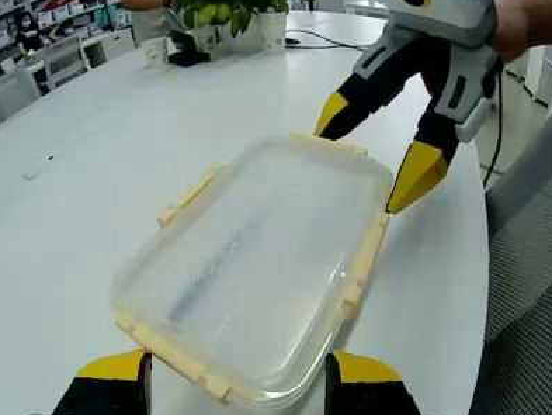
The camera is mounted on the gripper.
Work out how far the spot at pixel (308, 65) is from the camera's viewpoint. 24.0 in
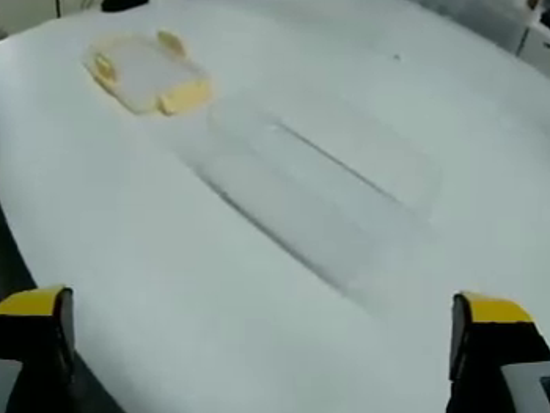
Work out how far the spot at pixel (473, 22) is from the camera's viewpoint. 32.9 in
